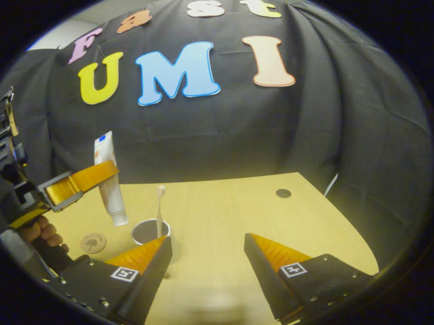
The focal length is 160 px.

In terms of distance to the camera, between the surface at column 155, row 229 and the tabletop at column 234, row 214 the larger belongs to the tabletop at column 234, row 214.
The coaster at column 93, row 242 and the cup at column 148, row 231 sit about twenty centimetres from each other.
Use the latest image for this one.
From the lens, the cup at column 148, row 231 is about twenty-seven centimetres away.
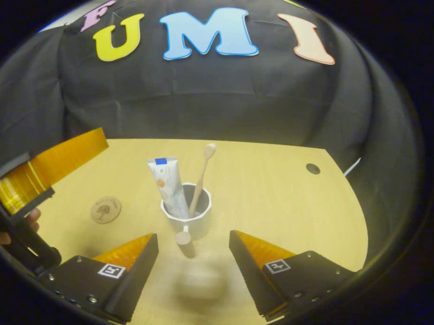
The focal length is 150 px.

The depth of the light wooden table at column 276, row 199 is thirty-four centimetres.
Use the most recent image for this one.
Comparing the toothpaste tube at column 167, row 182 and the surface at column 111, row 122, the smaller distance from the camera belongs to the toothpaste tube at column 167, row 182.
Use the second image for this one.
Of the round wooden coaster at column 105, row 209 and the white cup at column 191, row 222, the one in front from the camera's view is the white cup.
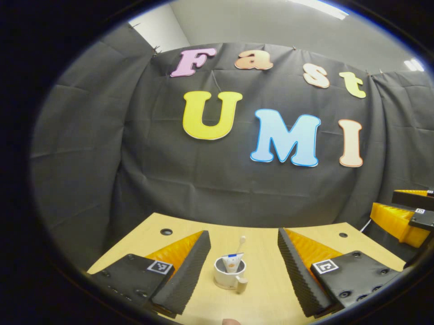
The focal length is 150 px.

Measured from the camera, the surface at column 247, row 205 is seventy-nine centimetres away.
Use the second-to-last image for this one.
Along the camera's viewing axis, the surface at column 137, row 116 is fifty-nine centimetres out.
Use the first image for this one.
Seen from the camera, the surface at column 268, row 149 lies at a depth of sixty centimetres.
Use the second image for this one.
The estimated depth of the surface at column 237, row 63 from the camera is forty-one centimetres.
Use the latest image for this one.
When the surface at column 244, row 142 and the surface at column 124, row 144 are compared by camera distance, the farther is the surface at column 124, row 144.
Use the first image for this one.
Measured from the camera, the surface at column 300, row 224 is thirty-three centimetres away.
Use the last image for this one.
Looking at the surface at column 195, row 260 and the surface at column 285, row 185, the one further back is the surface at column 285, row 185.
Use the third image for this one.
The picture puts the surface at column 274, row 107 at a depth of seventy centimetres.
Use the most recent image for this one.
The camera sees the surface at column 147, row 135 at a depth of eighty-five centimetres.
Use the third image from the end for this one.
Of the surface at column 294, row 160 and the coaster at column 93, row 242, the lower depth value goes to the coaster at column 93, row 242.
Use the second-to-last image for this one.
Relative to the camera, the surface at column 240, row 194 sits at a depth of thirty-five centimetres.
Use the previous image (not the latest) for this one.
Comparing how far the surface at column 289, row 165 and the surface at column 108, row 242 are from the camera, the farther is the surface at column 289, row 165.
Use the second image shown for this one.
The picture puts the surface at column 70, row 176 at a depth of thirty-five centimetres.
